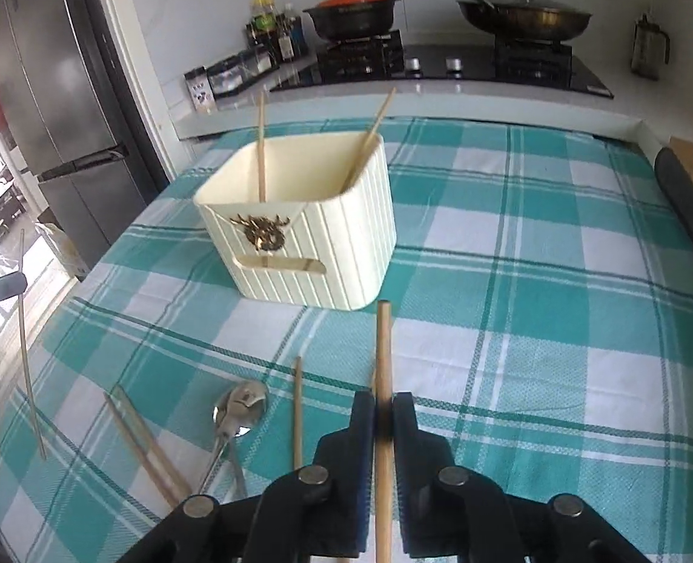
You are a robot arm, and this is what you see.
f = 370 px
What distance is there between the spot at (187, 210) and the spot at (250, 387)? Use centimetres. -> 38.7 cm
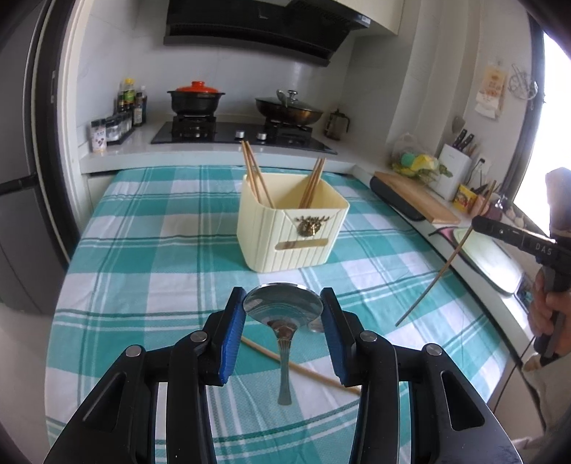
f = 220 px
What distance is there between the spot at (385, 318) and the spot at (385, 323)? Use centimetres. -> 1.2 cm
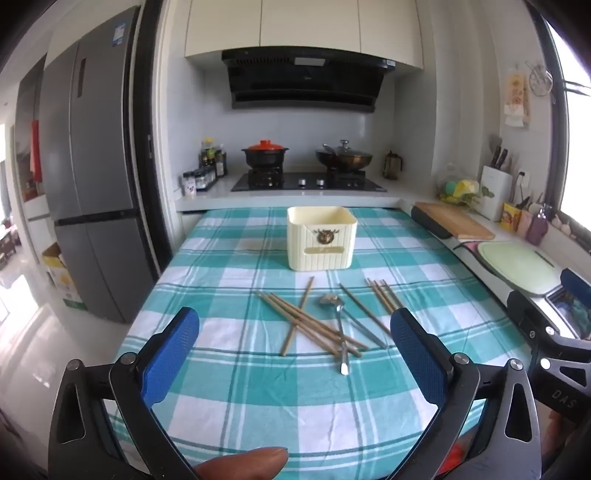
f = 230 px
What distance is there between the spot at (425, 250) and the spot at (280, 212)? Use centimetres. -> 57.0 cm
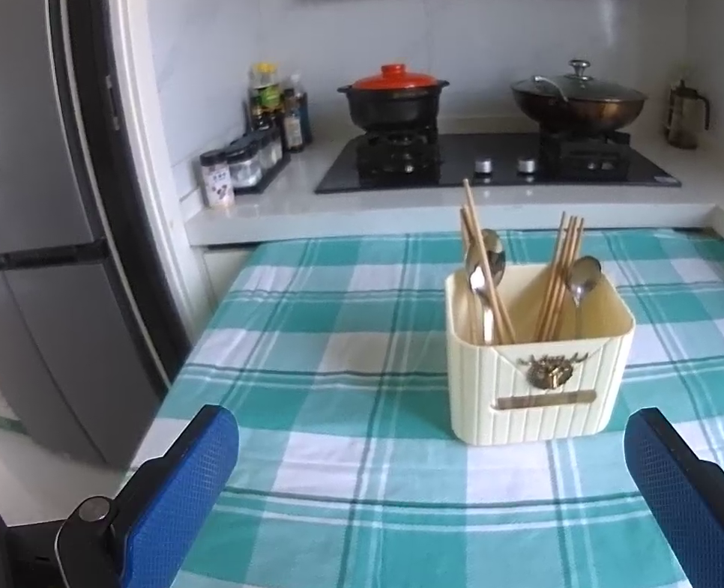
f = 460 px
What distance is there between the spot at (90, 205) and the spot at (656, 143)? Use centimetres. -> 139.6 cm
